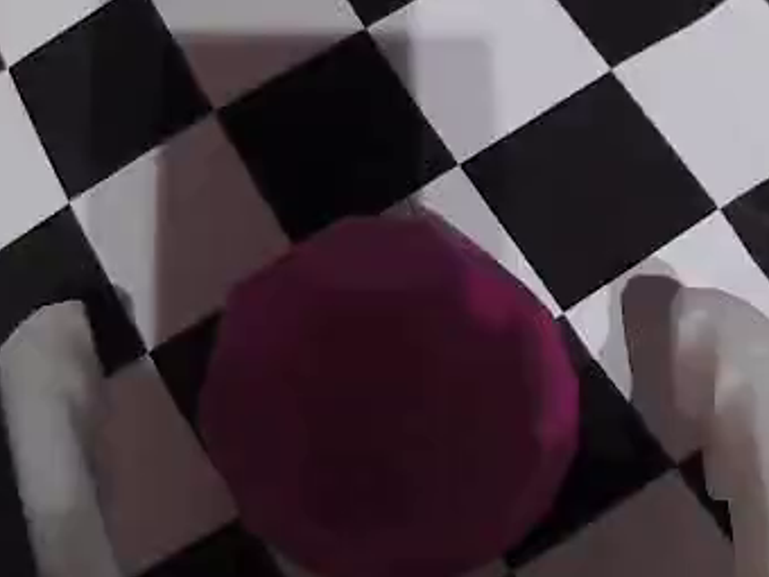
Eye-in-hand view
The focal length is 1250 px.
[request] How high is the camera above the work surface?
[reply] The camera is at 5.0 inches.
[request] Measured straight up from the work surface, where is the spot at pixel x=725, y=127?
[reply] It's 0.0 inches up.
